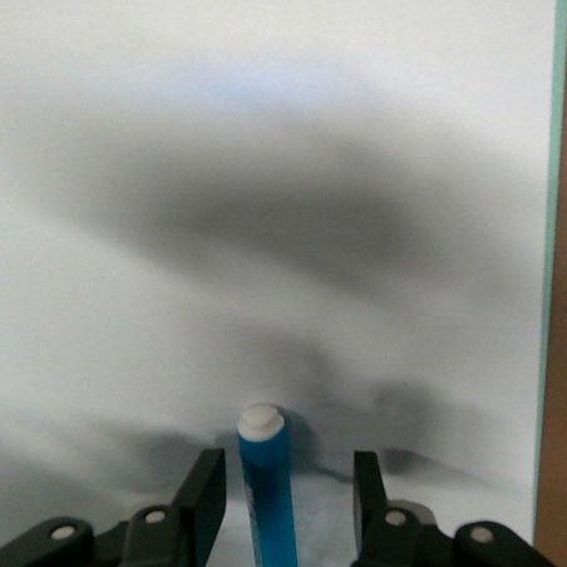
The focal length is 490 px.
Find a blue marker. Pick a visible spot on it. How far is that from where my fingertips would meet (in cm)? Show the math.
Where the fingertips would meet: pixel (292, 480), depth ≈ 16.4 cm
Blue marker: pixel (264, 444), depth ≈ 15.2 cm
Forward = object depth - fingertip depth = 15.2 - 16.4 = -1.2 cm
Right of the fingertips ≈ -0.8 cm
Down from the fingertips ≈ -1.6 cm
Distance = √(forward² + right² + down²) = √((-1.2)² + (-0.8)² + (-1.6)²) = 2.2 cm
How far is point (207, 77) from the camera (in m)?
0.132
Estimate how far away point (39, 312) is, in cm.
15.4
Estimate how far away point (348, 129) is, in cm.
13.6
